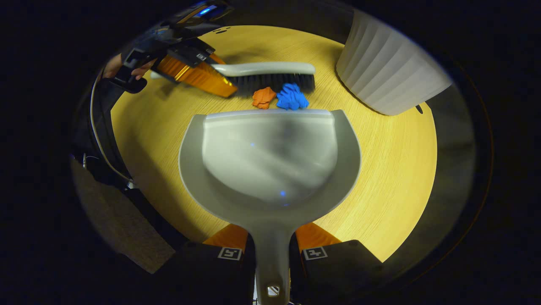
Q1. What's the z-distance of the dustpan located at (270, 156) from the camera, in millimetres? Format: JSON
A1. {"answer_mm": 175}

Q2. From the camera, how far is the spot at pixel (170, 161), in millimetres? Format: JSON
A2. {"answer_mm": 193}

Q3. I need to know: is the spot at pixel (212, 212) over 60 millimeters from the camera? Format: JSON
A3. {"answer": true}

Q4. How far away from the viewer does the spot at pixel (174, 187) sit, in millimetres? Format: JSON
A4. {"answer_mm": 183}

Q5. For the spot at pixel (288, 126) and the spot at pixel (322, 194), which is farther from the camera? Format: JSON
A5. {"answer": "spot at pixel (288, 126)"}

